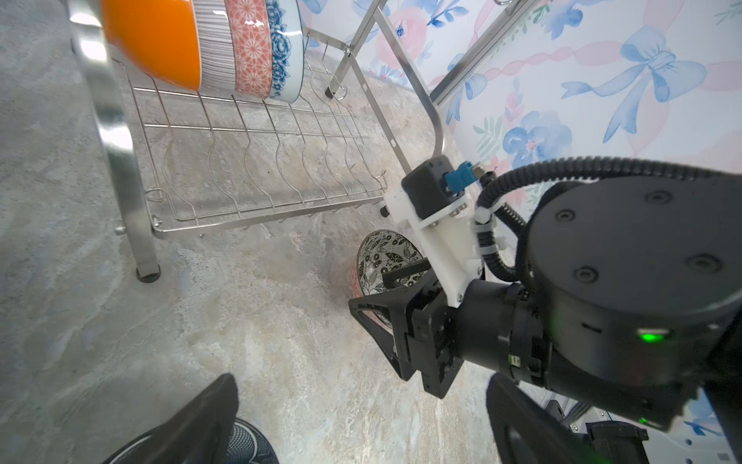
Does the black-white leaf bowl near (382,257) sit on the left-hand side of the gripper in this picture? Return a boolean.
false
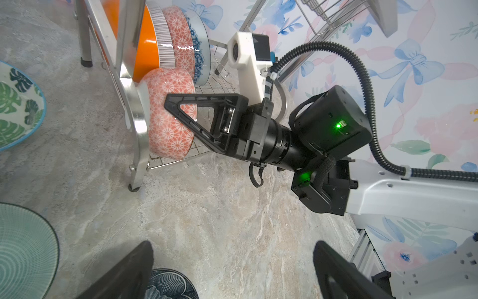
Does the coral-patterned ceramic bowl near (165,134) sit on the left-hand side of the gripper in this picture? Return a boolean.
true
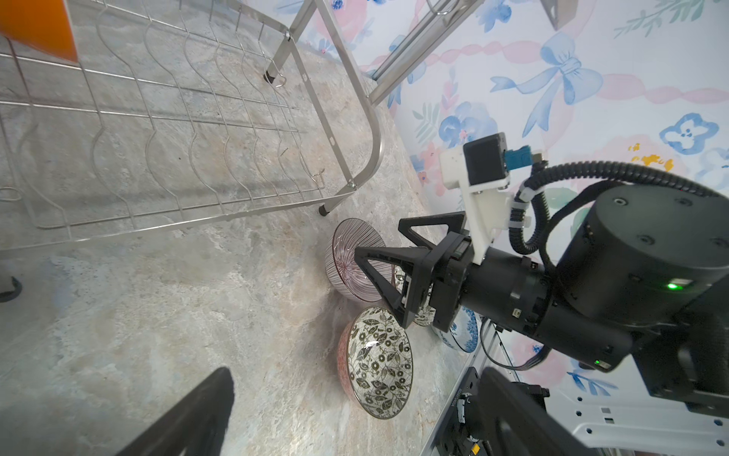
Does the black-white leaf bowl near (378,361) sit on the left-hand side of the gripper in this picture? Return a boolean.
false
